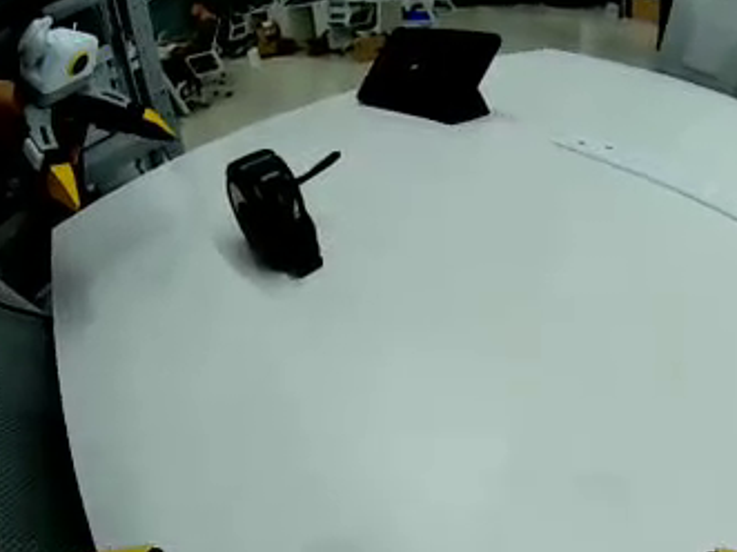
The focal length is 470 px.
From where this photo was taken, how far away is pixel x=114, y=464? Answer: About 25.6 centimeters
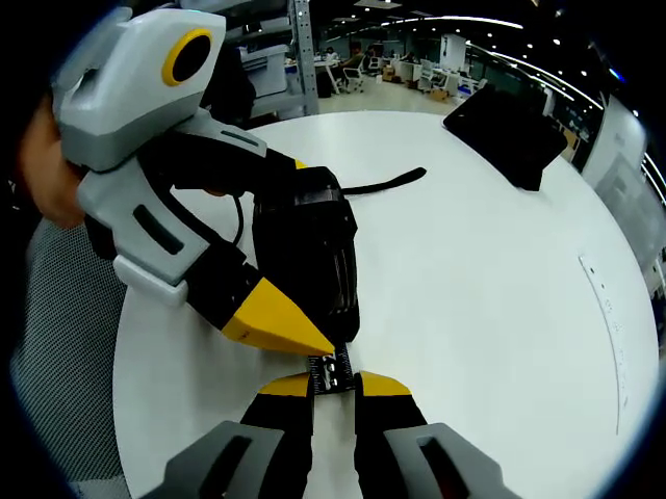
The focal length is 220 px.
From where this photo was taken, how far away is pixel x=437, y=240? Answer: About 18.3 centimeters
